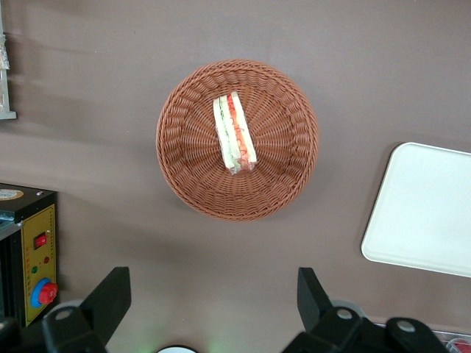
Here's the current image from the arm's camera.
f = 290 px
The gripper backs away from the basket near [184, 184] by moving to the right.
Direction to move the gripper sideways, toward the sandwich: right.
